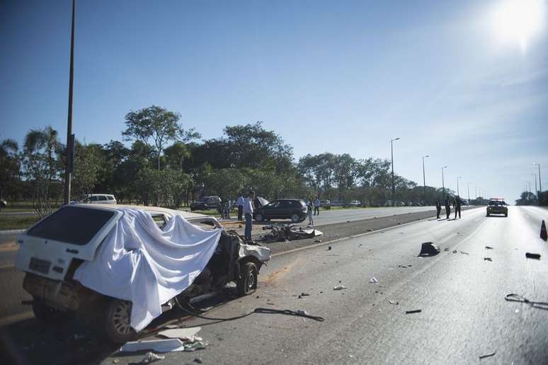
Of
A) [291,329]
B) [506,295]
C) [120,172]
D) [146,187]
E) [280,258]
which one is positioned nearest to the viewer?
[291,329]

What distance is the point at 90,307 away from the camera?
4.21m

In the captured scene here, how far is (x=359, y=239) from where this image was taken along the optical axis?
642 inches

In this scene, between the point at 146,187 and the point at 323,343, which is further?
the point at 146,187

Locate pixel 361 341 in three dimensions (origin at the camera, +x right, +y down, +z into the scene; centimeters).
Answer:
(107, 194, 456)

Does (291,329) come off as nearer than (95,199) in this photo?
Yes

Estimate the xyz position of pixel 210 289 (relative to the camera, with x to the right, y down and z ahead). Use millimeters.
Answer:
(-1034, 1745, 6070)

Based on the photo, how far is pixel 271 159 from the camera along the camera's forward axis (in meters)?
68.1

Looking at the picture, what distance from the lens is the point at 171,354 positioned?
411 cm

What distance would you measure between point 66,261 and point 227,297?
2992 millimetres

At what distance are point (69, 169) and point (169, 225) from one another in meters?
10.9

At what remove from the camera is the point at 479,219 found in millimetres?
32625

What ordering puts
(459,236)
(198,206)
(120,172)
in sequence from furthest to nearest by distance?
1. (120,172)
2. (198,206)
3. (459,236)

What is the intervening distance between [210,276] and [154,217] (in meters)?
1.39

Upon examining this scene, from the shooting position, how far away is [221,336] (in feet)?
15.3

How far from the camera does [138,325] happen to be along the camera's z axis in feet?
13.9

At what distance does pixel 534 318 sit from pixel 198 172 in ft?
197

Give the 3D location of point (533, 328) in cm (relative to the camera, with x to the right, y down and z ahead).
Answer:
(351, 197, 504)

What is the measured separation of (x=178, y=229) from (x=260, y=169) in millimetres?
57854

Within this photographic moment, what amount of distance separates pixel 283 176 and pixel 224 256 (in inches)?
1897

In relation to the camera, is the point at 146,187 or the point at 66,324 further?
the point at 146,187

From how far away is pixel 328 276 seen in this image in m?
8.48

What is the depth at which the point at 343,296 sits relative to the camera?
6676mm
